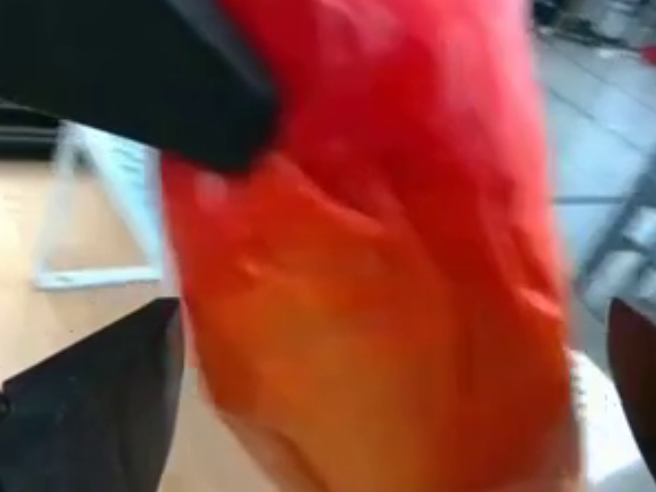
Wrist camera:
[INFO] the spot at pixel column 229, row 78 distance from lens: 7.4 centimetres
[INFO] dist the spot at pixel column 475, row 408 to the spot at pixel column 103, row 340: 4.6 centimetres
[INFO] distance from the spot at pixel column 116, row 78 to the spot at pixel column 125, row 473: 4.5 centimetres
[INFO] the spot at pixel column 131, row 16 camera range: 7.3 centimetres
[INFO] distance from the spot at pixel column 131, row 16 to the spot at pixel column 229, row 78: 1.2 centimetres
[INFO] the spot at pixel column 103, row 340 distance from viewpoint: 8.9 centimetres
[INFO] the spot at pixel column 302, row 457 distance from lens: 9.2 centimetres
